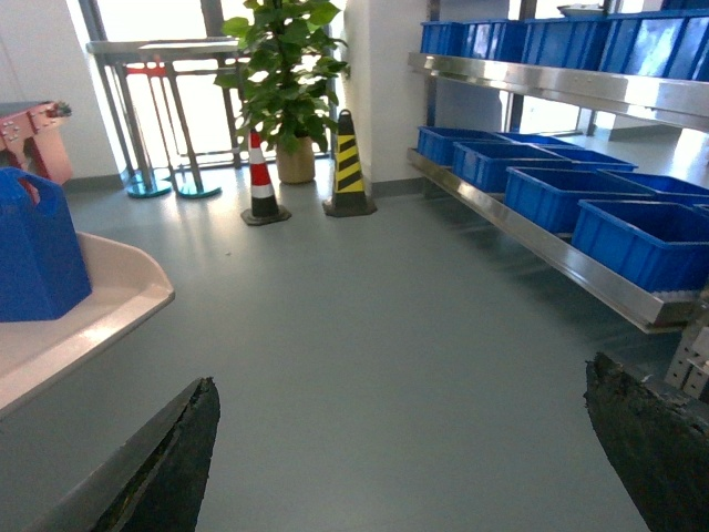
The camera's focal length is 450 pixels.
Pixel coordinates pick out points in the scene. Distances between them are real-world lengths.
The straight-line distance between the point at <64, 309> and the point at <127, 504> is 28.5cm.
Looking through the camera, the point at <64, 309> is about 29.7cm away.
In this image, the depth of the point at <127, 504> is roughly 6.6cm.
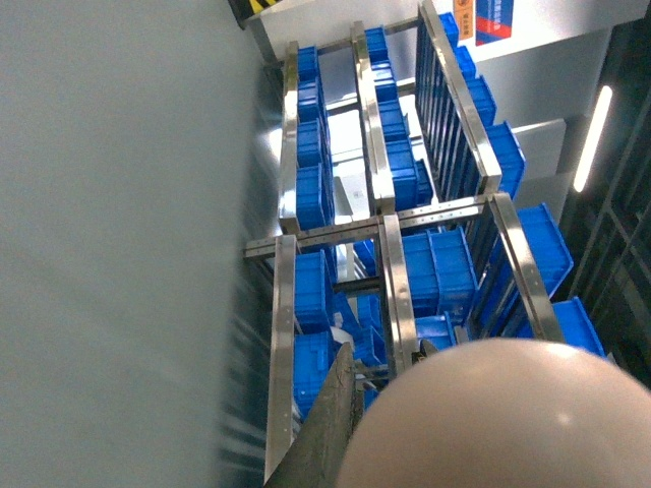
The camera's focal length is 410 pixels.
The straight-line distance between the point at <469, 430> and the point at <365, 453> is 2.0cm.
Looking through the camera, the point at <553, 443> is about 6.4cm away.
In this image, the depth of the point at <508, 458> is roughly 6.4cm.
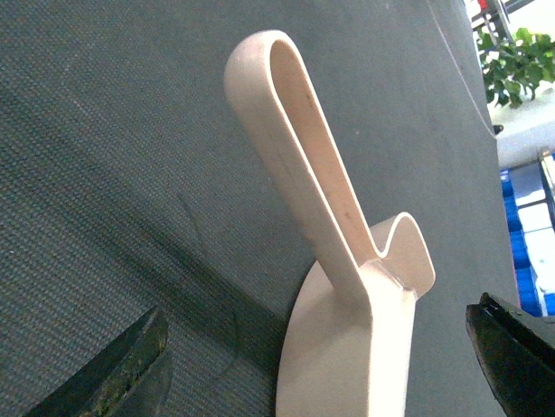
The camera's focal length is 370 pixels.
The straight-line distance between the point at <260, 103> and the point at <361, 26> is 48.6cm.
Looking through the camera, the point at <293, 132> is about 10.4cm away.
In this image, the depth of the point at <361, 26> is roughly 51.6cm.
